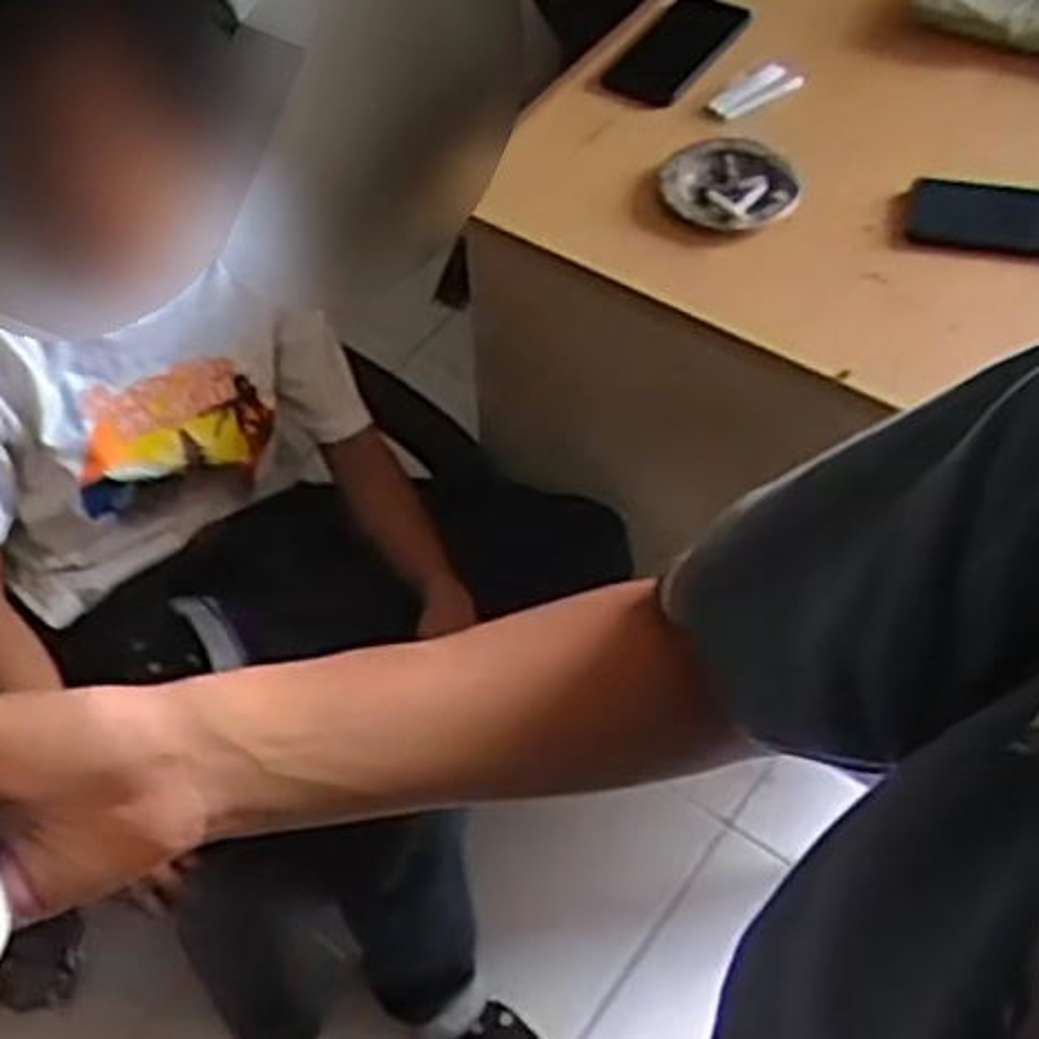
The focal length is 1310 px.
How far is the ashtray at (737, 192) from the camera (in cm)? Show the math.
Opposite edges: (655, 185), (801, 185)
True span ≈ 12.9 cm
Span in pixels = 801 − 655 = 146 px
Distance from the camera = focal length × true span / span in pixels = 1310 × 12.9 / 146 = 115.7 cm
